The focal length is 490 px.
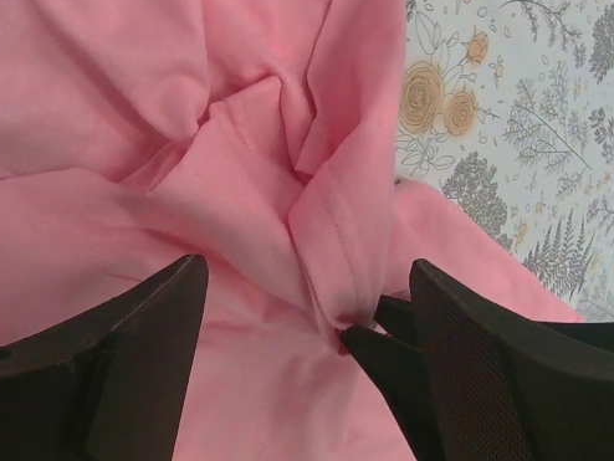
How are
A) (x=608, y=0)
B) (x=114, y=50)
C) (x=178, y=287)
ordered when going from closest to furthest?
(x=178, y=287) < (x=114, y=50) < (x=608, y=0)

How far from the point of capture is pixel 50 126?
15.2cm

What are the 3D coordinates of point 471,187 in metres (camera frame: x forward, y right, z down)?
(0.321, 0.109, -0.029)

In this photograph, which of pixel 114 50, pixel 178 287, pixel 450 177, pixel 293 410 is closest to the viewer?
pixel 178 287

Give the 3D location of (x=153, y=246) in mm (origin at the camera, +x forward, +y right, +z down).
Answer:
(185, -58, 6)

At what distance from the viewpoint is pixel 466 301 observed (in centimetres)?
10.5

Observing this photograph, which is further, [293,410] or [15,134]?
[293,410]

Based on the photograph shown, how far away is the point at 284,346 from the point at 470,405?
15.6 centimetres

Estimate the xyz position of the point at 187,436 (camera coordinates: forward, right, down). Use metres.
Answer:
(0.220, -0.053, 0.092)

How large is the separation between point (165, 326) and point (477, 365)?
2.64 inches

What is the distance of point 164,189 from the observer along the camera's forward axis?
0.513 ft

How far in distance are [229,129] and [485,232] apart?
0.227 metres

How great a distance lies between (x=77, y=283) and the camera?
171 mm

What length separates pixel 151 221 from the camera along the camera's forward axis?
0.583ft

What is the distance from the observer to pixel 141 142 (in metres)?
0.171

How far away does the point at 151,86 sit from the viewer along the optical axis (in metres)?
0.152

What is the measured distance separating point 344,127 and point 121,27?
93mm

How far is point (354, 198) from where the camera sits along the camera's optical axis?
18.3cm

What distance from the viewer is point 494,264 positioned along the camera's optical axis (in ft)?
1.165

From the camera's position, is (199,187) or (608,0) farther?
(608,0)

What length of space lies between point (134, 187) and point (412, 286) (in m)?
0.101

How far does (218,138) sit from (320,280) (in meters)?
0.063

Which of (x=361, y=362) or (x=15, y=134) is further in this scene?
(x=361, y=362)
